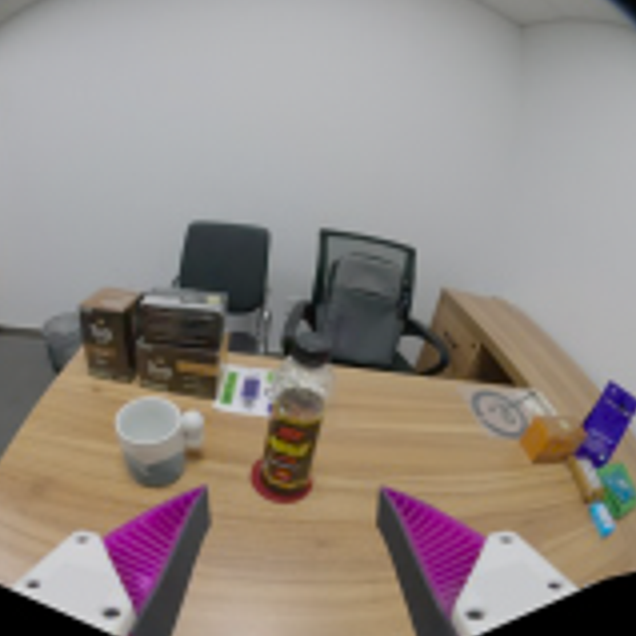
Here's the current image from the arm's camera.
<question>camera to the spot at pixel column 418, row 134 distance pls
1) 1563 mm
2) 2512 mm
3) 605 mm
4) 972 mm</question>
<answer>1</answer>
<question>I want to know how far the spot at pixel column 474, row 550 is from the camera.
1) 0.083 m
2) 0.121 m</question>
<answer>1</answer>
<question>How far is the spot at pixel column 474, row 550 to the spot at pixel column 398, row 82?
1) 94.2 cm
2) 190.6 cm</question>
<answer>2</answer>
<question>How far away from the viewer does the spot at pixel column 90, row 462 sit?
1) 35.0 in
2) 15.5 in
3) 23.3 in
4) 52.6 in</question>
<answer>2</answer>
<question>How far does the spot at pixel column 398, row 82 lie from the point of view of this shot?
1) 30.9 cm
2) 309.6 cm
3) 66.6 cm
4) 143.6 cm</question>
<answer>4</answer>
